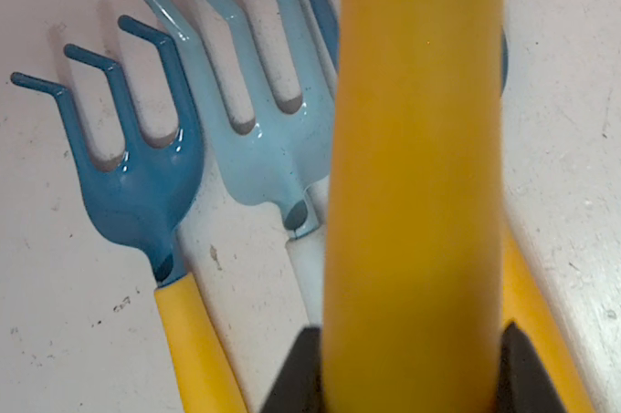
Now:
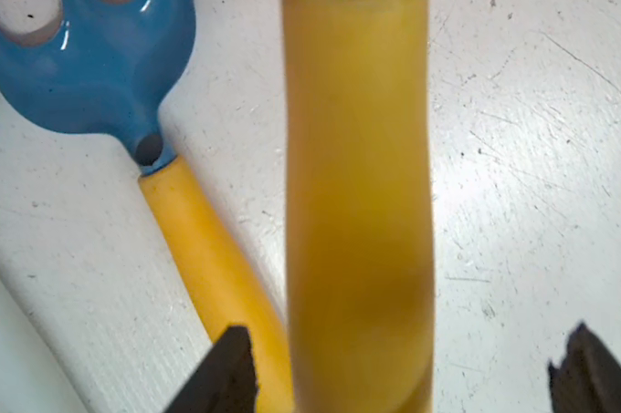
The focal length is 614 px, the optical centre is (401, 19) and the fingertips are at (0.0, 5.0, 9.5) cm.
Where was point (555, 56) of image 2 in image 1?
out of view
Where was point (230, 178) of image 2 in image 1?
[537, 222]
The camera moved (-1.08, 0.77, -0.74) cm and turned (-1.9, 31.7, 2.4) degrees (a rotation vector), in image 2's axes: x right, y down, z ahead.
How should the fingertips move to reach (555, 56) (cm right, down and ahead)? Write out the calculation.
In image 1: out of view, so can't triangulate
Depth by eye ≈ 26.6 cm
Right of the camera = (x − centre x) × depth ÷ focal length = (555 − 401) × 26.6 ÷ 614 = 6.7 cm
Down from the camera = (y − centre y) × depth ÷ focal length = (56 − 19) × 26.6 ÷ 614 = 1.6 cm
From the fingertips = (right, down, depth) − fingertips = (6.7, 1.6, 26.6) − (0.0, 5.0, 9.5) = (6.7, -3.4, 17.1) cm
Between the fingers? no
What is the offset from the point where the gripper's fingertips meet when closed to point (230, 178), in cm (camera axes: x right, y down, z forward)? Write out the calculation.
In image 1: (537, 222)
Lens distortion: small
Corrected for the turn = (537, 222) rotated by (1.9, -31.7, -2.4) degrees = (196, 206)
Shift in x = 196 − 230 = -34 px
Pixels from centre = 196 − 401 = -205 px
Depth = (focal length × move right − pixels from centre × move ahead) ÷ shift = (614 × (-1.08) − (-205) × (-0.74)) ÷ (-34) = (-663.12 − 151.7) ÷ (-34) = -814.82 ÷ (-34) = 24.0 cm
Right of the camera ≈ -6.7 cm
Down from the camera ≈ 5.8 cm
From the fingertips = (right, down, depth) − fingertips = (-6.7, 5.8, 24.0) − (0.0, 5.0, 9.5) = (-6.7, 0.8, 14.5) cm
Between the fingers? no
